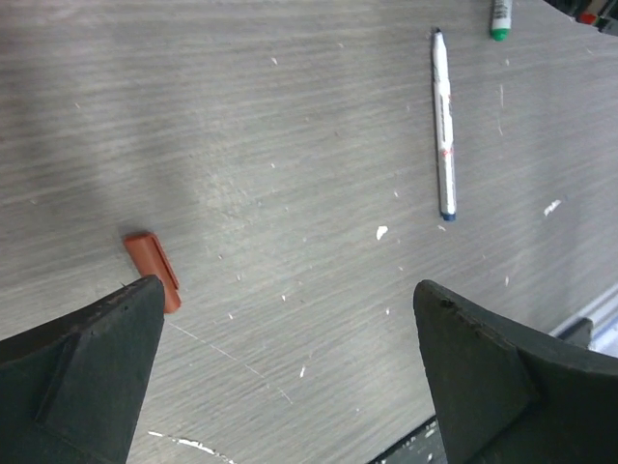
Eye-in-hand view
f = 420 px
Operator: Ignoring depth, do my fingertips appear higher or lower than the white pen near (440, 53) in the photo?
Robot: Lower
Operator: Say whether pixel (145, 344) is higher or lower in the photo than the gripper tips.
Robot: Lower
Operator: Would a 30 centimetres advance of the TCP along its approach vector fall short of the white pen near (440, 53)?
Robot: no
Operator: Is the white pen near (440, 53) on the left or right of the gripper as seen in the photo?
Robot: Right!
